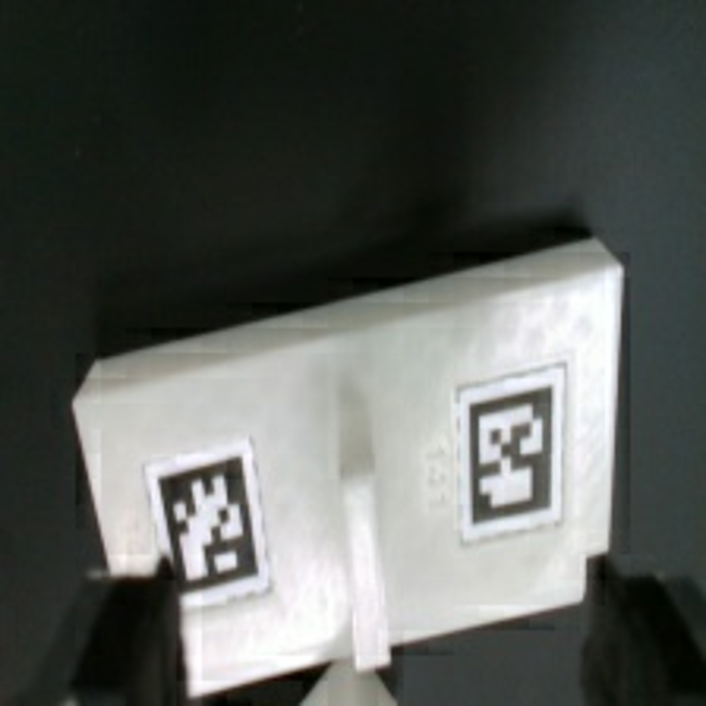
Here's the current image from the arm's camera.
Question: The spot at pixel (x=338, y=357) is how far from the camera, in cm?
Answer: 12.2 cm

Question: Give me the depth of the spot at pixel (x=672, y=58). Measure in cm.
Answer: 12.0 cm

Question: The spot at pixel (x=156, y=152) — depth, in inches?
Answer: 4.7 in

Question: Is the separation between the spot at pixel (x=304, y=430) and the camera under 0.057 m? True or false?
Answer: False

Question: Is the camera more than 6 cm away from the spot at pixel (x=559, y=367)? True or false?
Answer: True

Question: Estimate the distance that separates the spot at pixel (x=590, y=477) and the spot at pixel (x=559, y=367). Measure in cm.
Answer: 2.2 cm

